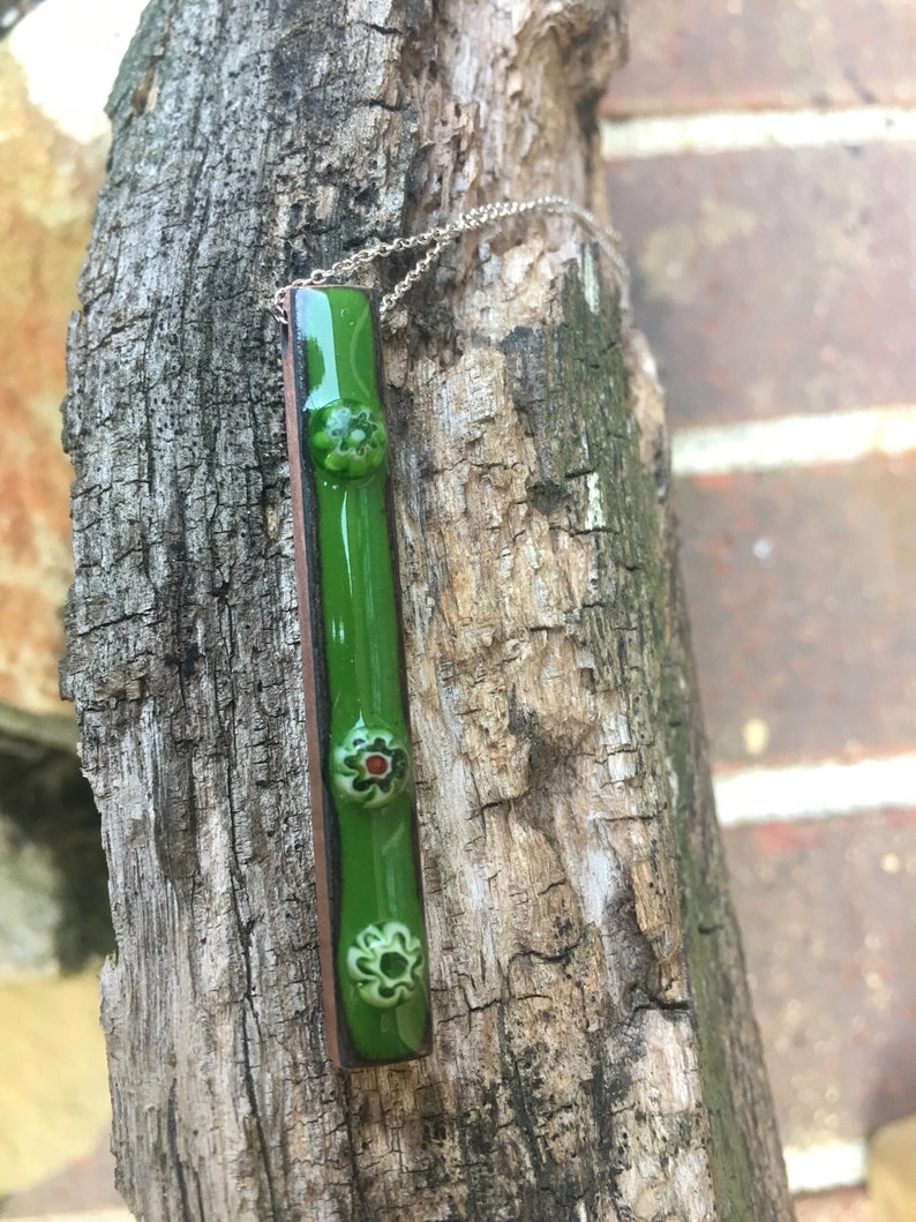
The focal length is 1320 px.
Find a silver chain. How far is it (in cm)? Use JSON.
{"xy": [444, 240], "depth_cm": 9.0}
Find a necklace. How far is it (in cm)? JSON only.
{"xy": [362, 642], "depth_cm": 8.1}
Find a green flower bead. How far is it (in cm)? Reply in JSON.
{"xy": [370, 766], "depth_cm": 7.9}
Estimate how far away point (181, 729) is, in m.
0.08
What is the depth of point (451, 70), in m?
0.09
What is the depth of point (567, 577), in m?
0.09
